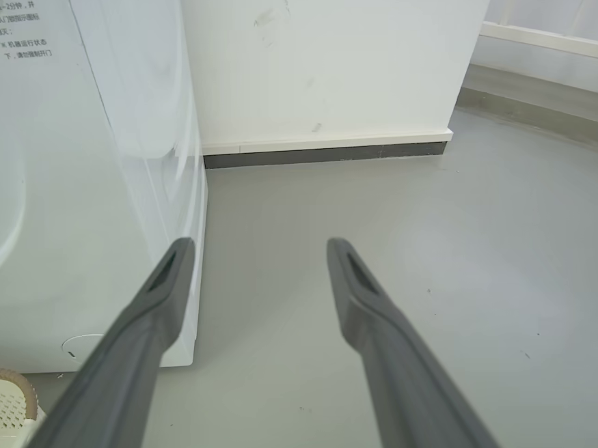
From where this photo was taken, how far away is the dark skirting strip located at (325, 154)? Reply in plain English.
The camera is separated from the dark skirting strip located at (325, 154) by 964 mm.
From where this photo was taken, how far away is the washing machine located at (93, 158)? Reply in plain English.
The camera is separated from the washing machine located at (93, 158) by 242 mm.
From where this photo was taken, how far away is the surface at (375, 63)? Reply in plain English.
The camera is separated from the surface at (375, 63) by 824 mm.
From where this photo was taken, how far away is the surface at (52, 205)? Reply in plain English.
The camera is separated from the surface at (52, 205) by 263 mm.
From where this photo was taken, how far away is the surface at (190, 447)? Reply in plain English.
The camera is separated from the surface at (190, 447) by 439 mm.
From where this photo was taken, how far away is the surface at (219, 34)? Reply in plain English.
The camera is separated from the surface at (219, 34) by 733 mm.
